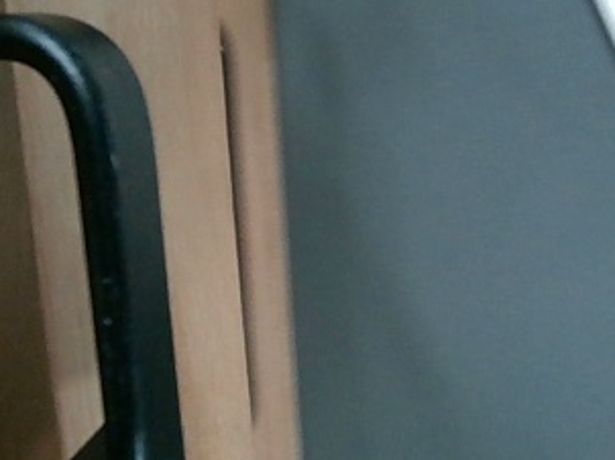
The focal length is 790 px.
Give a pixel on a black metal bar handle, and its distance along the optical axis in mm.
(137, 277), 126 mm

